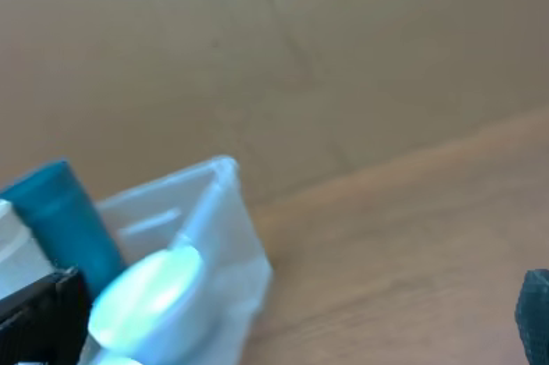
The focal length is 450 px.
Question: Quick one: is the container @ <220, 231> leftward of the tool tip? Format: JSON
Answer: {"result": true}

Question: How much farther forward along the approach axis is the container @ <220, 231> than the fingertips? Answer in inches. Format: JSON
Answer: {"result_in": 10.5}

